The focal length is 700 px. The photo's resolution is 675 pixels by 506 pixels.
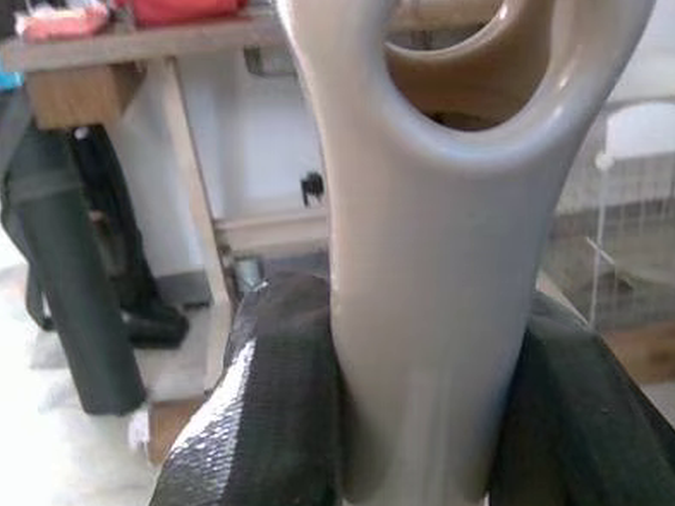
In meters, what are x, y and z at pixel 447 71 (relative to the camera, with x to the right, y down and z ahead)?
(0.011, -0.018, 0.070)

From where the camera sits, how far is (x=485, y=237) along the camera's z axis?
6.1cm

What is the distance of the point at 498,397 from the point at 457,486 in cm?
1.4

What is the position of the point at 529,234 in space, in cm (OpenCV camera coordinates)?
(1.8, -0.2, 6.4)

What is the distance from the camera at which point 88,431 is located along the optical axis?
128.5 centimetres

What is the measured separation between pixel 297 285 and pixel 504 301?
26 mm

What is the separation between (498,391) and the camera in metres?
0.07

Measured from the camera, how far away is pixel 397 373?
70 mm

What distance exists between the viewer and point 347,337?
72 millimetres

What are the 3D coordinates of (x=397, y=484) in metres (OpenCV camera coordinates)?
(0.007, 0.027, 0.081)

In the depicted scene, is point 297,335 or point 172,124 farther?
point 172,124

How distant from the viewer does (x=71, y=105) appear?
101.7 centimetres

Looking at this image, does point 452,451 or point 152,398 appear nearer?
point 452,451

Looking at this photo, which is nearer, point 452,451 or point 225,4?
point 452,451

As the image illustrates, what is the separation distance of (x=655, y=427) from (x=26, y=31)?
3.601 ft

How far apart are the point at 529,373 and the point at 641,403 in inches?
0.47

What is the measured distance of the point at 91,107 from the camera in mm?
1022

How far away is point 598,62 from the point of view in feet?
0.20

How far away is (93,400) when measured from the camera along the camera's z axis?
1298 mm

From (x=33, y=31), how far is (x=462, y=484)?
1.08m
